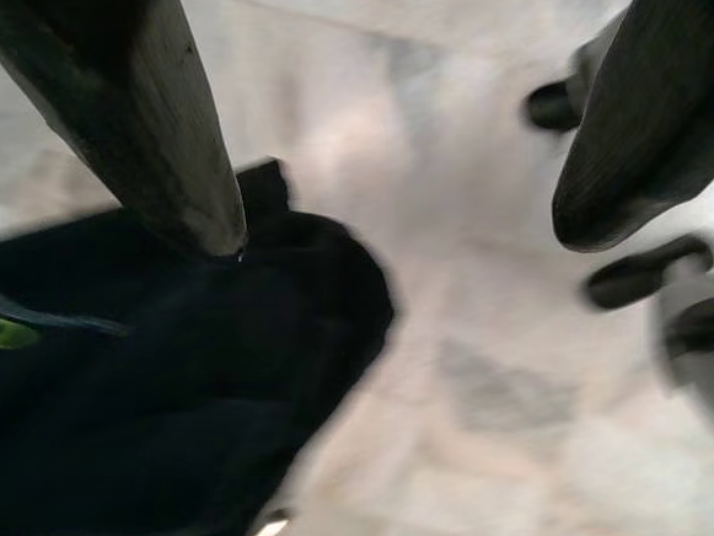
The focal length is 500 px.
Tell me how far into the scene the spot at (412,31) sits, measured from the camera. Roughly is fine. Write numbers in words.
sixty-six centimetres
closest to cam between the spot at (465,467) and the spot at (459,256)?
the spot at (459,256)
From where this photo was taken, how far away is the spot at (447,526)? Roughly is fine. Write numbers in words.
eighty-six centimetres
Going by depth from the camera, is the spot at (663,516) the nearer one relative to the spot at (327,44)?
no
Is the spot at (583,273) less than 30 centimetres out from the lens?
no
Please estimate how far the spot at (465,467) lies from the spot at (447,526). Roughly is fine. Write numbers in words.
twelve centimetres
